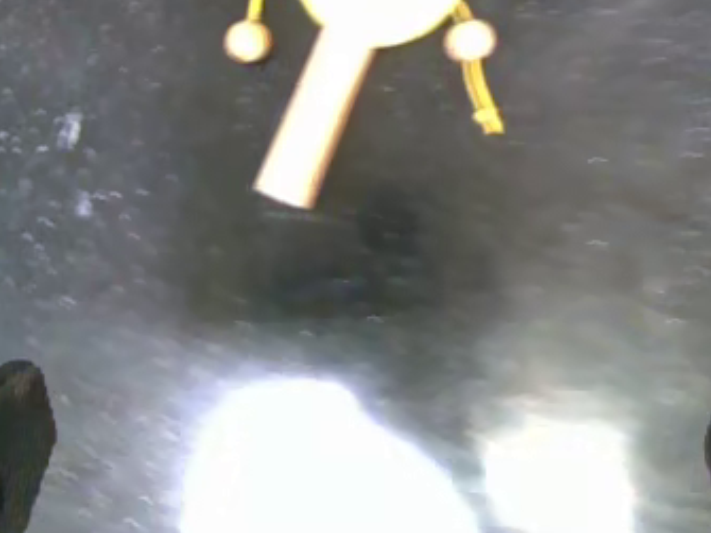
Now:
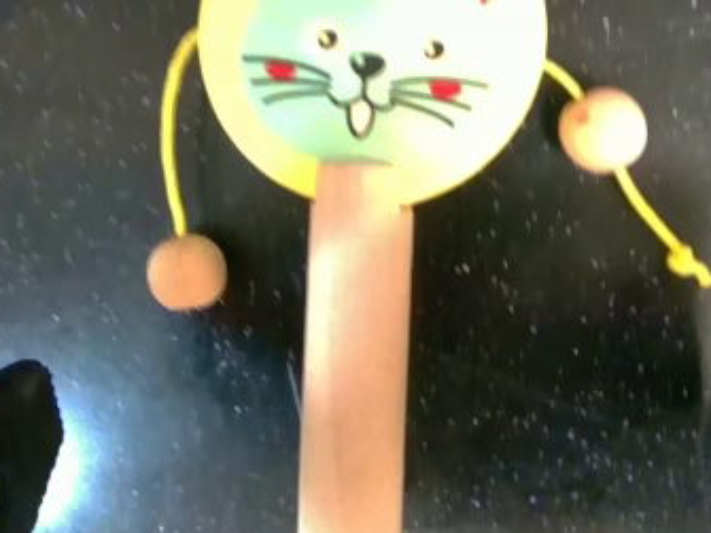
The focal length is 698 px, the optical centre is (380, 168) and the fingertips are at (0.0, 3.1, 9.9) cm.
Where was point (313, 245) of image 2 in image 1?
[314, 50]
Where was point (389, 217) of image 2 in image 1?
[362, 49]
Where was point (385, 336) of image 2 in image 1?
[339, 102]
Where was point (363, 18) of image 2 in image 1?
out of view
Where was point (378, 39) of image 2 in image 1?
out of view
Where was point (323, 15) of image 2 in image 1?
out of view
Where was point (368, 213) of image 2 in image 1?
[351, 44]
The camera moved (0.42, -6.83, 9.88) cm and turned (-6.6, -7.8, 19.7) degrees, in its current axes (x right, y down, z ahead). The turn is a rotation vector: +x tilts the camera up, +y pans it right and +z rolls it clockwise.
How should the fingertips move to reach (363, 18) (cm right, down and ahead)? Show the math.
Same point in image 1: out of view, so can't triangulate
Depth ~ 9.5 cm
Right of the camera = (x - centre x) * depth / focal length = (363 - 380) * 9.5 / 698 = -0.2 cm
Down from the camera = (y - centre y) * depth / focal length = (18 - 168) * 9.5 / 698 = -2.0 cm
Offset = (right, down, depth) - fingertips = (-0.2, -2.0, 9.5) - (0.0, 3.1, 9.9) = (-0.2, -5.1, -0.4) cm
Between the fingers? no
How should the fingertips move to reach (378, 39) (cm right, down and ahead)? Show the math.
Same point in image 1: out of view, so can't triangulate
Depth ~ 9.5 cm
Right of the camera = (x - centre x) * depth / focal length = (378 - 380) * 9.5 / 698 = 0.0 cm
Down from the camera = (y - centre y) * depth / focal length = (39 - 168) * 9.5 / 698 = -1.8 cm
Offset = (right, down, depth) - fingertips = (0.0, -1.8, 9.5) - (0.0, 3.1, 9.9) = (0.0, -4.9, -0.4) cm
Between the fingers? no
